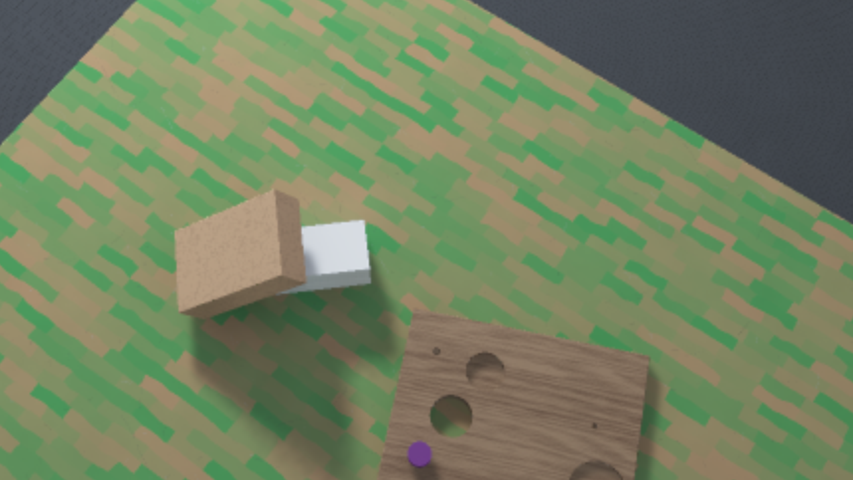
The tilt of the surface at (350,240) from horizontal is 0 deg.
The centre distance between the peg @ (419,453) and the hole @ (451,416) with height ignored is 4.2 cm.
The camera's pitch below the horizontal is 69 deg.
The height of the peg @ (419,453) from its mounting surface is 1.2 cm.
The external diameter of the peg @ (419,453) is 1.9 cm.
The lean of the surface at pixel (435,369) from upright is 90 deg.
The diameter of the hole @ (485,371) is 3.3 cm.
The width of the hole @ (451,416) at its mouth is 3.5 cm.
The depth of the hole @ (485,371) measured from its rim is 0.7 cm.
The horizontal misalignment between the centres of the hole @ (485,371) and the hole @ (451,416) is 4.7 cm.
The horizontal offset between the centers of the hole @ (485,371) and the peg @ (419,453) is 8.9 cm.
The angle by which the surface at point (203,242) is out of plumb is 56 deg.
